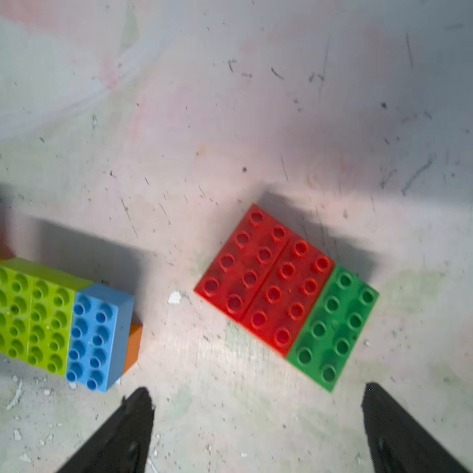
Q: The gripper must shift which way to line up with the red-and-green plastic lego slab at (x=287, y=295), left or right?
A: Right
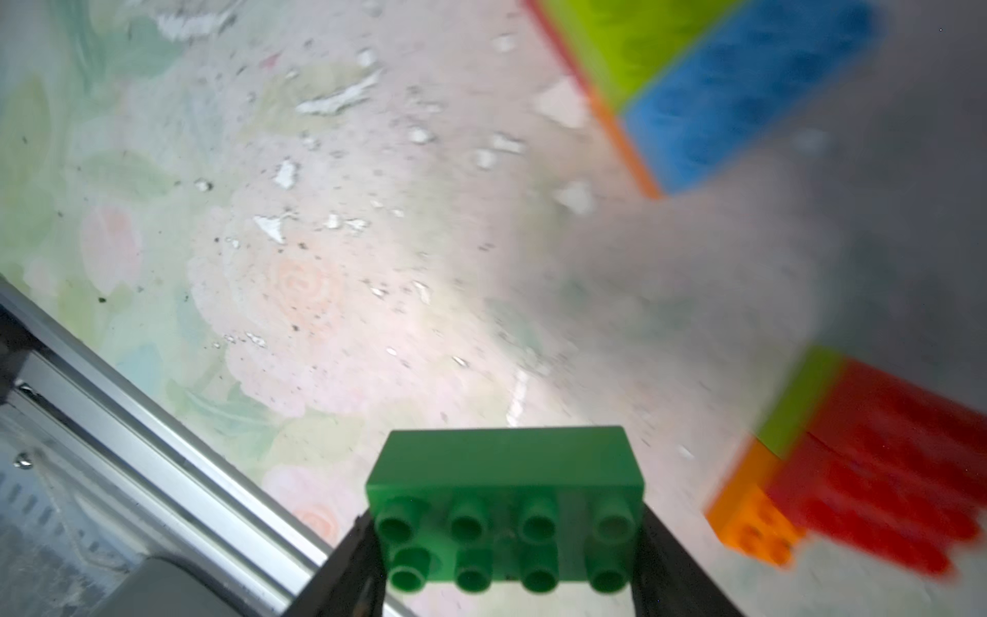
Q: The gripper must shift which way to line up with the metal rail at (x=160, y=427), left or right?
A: Left
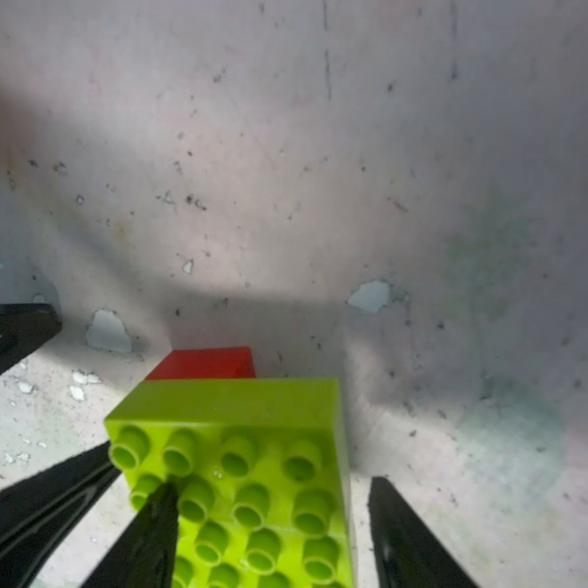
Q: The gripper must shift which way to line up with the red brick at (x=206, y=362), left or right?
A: Left
